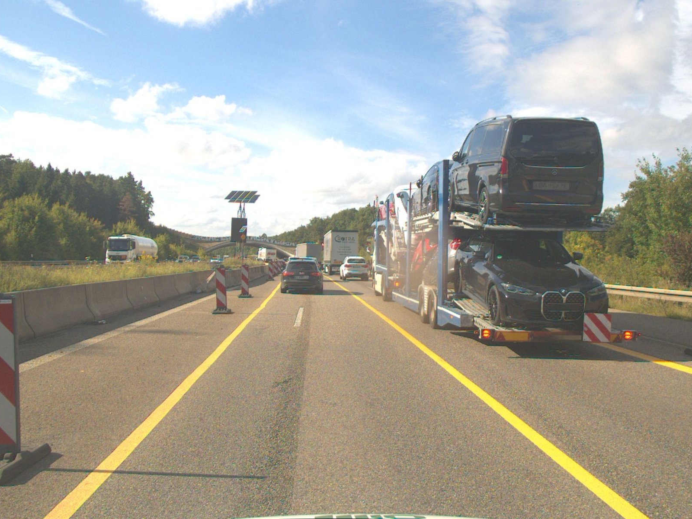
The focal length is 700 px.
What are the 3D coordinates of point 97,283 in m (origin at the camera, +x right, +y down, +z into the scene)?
(-6.27, 0.57, 17.50)

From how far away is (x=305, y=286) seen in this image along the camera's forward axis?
29.5m

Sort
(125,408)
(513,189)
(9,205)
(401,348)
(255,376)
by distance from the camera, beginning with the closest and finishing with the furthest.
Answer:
(125,408) < (255,376) < (513,189) < (401,348) < (9,205)

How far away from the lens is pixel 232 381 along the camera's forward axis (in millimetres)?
8737

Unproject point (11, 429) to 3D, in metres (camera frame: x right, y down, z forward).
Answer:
(-2.41, 1.16, 4.99)

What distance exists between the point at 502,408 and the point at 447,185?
7.46m

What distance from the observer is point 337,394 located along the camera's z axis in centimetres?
801

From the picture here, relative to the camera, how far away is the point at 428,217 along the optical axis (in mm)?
17640

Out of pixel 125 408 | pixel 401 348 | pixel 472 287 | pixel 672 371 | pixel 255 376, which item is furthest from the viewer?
pixel 472 287

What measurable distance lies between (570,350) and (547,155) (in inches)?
121

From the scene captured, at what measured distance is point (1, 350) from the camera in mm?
4939

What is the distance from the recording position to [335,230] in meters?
65.0

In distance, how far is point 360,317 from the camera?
18247mm

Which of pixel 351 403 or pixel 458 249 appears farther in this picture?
pixel 458 249

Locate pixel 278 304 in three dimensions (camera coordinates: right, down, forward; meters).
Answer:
(-2.23, 1.42, 23.05)

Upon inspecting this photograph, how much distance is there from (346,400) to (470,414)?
1.40 m

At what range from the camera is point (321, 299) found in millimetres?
26028

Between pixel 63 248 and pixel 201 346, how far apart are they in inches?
2653

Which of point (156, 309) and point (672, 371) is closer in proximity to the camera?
point (672, 371)

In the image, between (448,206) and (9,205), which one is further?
(9,205)

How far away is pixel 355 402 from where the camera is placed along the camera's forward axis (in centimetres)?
754

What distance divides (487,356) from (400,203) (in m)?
13.9

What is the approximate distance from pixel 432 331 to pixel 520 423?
812cm
